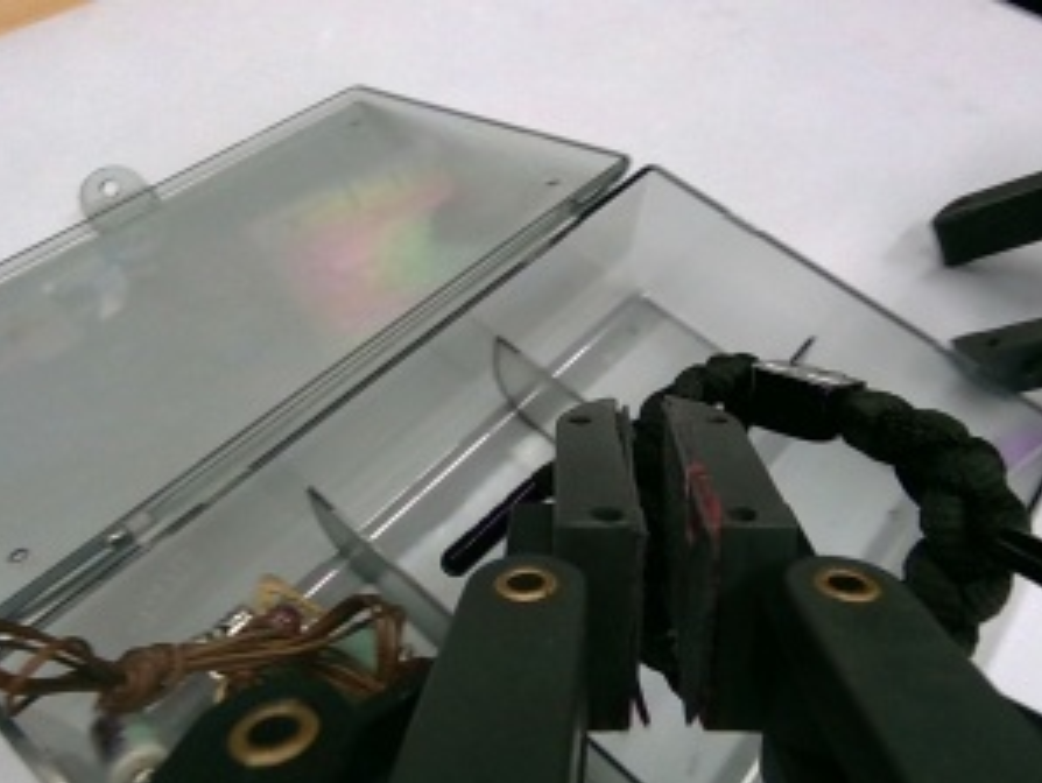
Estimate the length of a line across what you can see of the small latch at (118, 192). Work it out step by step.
True size ~ 1.8 cm
Endpoints: (86, 209), (142, 181)
Apparent size = sqrt((142 - 86)**2 + (209 - 181)**2) = 63 px
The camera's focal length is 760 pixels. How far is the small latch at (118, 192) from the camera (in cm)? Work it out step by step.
Distance = focal length * true size / apparent size = 760 * 1.8 / 63 = 21.7 cm
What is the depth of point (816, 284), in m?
0.189
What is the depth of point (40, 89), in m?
0.255
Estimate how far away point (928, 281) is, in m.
0.258
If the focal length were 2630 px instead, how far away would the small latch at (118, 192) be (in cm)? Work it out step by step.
Distance = focal length * true size / apparent size = 2630 * 1.8 / 63 = 75.1 cm
